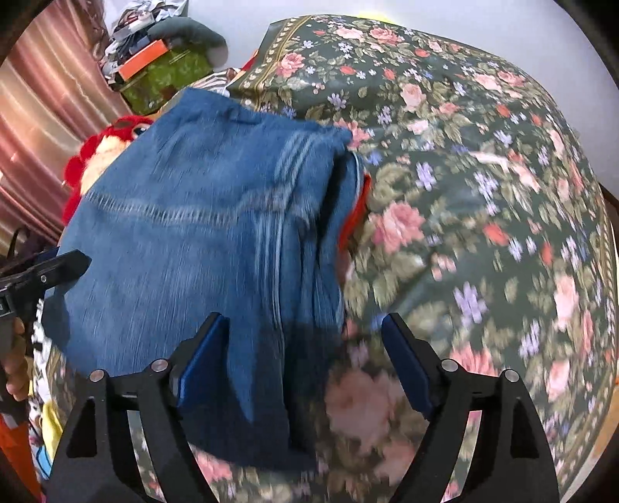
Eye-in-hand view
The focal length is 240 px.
Checking the point at (484, 163) against the point at (214, 452), the farther from the camera turns out to be the point at (484, 163).
Between the point at (376, 248) and the point at (479, 117), the one closer to the camera is the point at (376, 248).
The distance from the camera to the point at (419, 76) is 246mm.
As the crow flies, the point at (484, 163) to the point at (214, 452) is 255mm.
Between the point at (481, 307) and the point at (162, 360), the one lying at greater depth is the point at (481, 307).
A string stretched from the point at (419, 76) to the point at (481, 307) would measure 335mm.
The point at (479, 117) lies at a distance from the point at (162, 360) of about 358mm.
